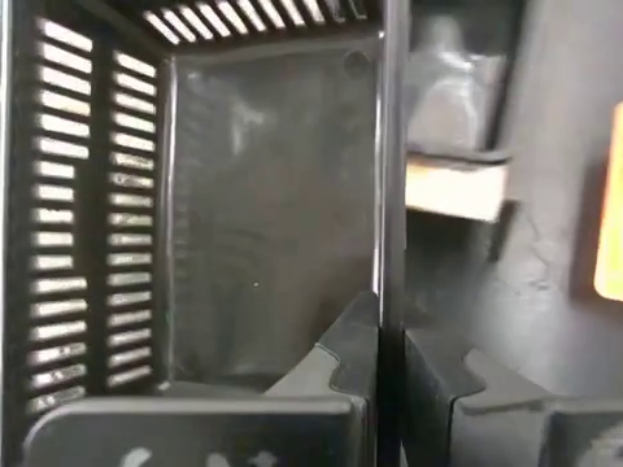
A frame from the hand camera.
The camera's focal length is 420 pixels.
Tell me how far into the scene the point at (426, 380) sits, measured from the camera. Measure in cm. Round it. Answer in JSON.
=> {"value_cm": 7}
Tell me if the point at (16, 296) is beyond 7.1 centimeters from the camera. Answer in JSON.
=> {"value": true}
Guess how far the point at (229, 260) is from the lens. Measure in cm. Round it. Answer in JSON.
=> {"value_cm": 20}
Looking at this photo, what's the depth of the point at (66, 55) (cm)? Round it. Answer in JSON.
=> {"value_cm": 18}
